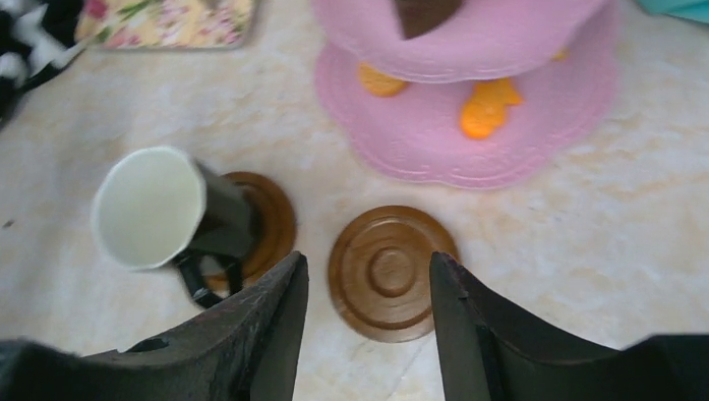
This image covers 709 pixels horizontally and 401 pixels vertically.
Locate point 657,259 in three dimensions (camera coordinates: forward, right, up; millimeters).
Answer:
(309, 224, -43)

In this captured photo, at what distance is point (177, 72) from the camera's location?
477 mm

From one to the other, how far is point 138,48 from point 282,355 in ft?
1.619

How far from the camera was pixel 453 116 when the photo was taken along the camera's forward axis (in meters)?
0.376

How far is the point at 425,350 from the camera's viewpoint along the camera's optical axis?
1.106 ft

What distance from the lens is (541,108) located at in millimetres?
353

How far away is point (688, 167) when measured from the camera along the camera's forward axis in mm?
318

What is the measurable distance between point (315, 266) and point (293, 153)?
108 mm

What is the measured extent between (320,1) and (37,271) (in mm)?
394

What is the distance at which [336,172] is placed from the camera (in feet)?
1.303

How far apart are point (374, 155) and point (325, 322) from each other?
14.5 cm

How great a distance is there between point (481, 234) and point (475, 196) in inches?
1.25

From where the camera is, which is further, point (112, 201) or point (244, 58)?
point (244, 58)

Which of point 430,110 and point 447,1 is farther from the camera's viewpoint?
point 430,110

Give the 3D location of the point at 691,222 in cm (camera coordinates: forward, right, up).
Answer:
(30.9, 25.0, -1.6)

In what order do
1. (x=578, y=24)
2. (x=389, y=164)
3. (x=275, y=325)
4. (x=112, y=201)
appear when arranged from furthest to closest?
(x=389, y=164), (x=112, y=201), (x=578, y=24), (x=275, y=325)

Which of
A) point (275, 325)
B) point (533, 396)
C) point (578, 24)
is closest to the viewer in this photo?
point (533, 396)

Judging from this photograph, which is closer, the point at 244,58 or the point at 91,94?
the point at 244,58

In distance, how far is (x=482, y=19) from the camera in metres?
0.278

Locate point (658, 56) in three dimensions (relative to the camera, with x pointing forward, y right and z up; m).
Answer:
(0.346, 0.252, 0.120)

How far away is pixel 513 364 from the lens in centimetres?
6.3

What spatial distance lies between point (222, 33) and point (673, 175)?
44.2cm

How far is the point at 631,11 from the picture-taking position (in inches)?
14.22
